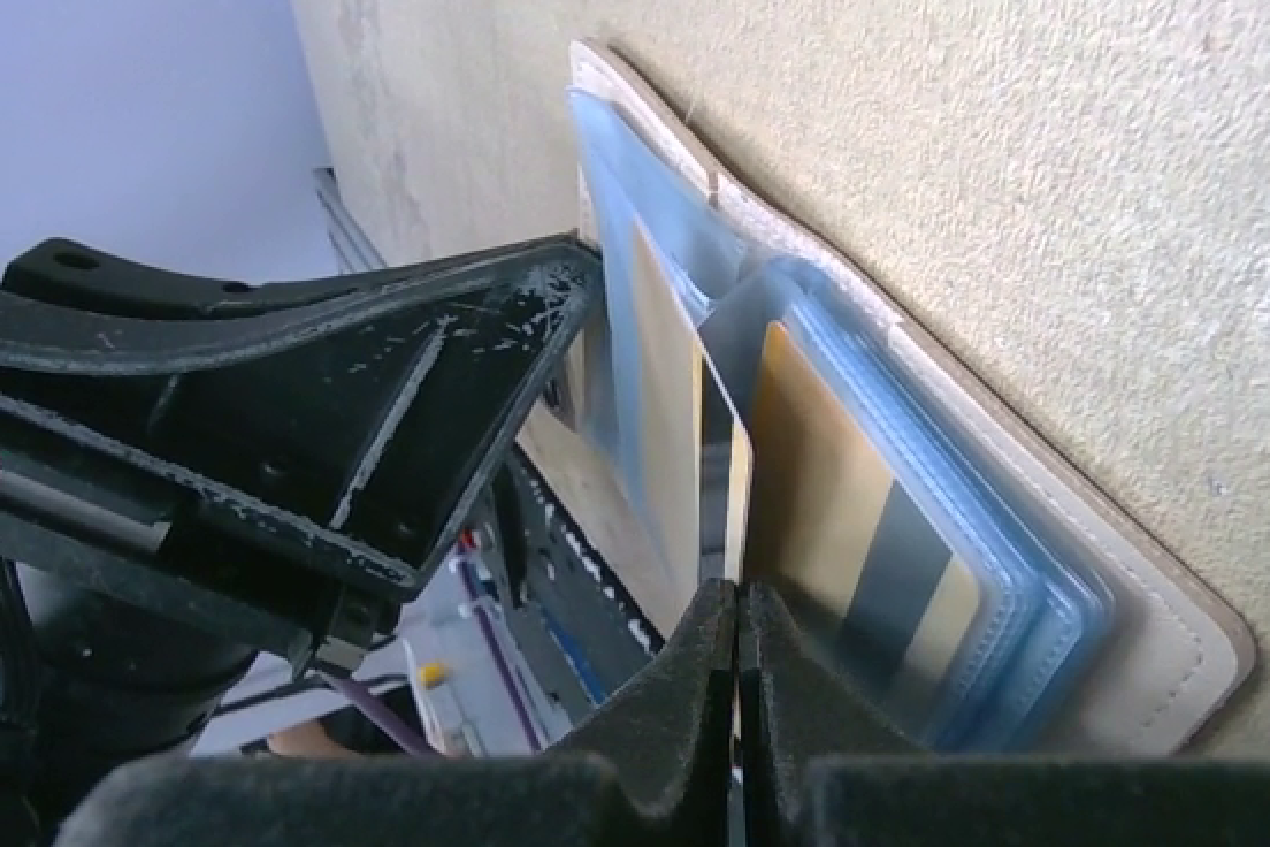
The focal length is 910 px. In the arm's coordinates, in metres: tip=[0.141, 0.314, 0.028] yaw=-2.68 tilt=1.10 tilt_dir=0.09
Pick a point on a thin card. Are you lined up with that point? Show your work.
Thin card: pixel (725, 477)
Where the gripper would land, going straight down: (832, 563)
Error right in the image ~ -0.013 m
Error up in the image ~ 0.015 m
Image right, in the arm's axes = (cos(yaw), sin(yaw)) = (cos(-2.68), sin(-2.68)) = (-0.895, -0.445)
Image up, in the arm's axes = (-sin(yaw), cos(yaw)) = (0.445, -0.895)
Move = error right * image right + error up * image up = -0.013 * (-0.895, -0.445) + 0.015 * (0.445, -0.895) = (0.018, -0.008) m
Goal = tip + move = (0.141, 0.314) + (0.018, -0.008) = (0.159, 0.306) m
Distance to move = sqrt(0.018**2 + (-0.008)**2) = 0.01970 m
Lined up (within 0.02 m)? 0.01970 < 0.02, so yes
